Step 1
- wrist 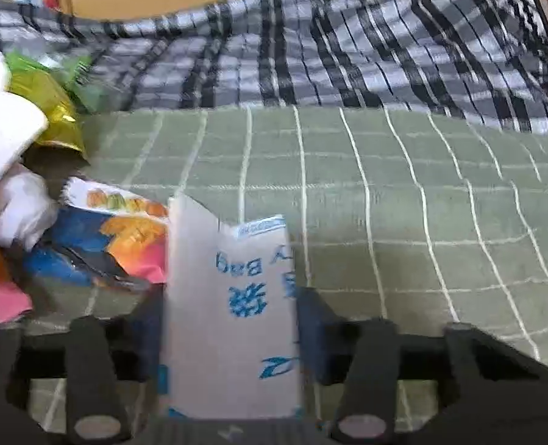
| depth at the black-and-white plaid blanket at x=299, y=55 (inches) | 16.3 |
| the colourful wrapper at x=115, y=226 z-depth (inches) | 7.5 |
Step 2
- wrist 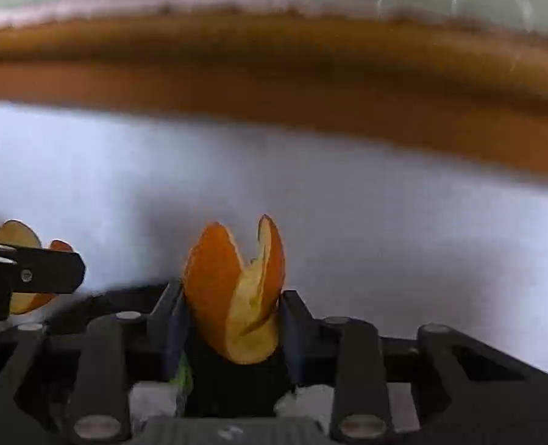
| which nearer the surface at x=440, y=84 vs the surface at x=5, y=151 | surface at x=440, y=84 |
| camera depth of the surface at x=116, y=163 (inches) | 13.3 |
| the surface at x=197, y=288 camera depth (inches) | 5.0 |
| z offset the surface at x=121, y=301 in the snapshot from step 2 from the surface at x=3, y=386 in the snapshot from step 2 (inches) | 13.0 |
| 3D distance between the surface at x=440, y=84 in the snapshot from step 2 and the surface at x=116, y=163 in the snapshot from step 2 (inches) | 10.0 |
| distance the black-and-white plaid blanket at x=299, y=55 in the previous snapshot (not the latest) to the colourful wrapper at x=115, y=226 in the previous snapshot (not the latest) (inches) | 11.4 |
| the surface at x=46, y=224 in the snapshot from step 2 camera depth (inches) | 18.1 |
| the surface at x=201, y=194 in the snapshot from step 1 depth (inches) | 8.8 |
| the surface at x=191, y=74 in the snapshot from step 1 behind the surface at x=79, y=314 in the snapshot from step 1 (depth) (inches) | 7.9 |
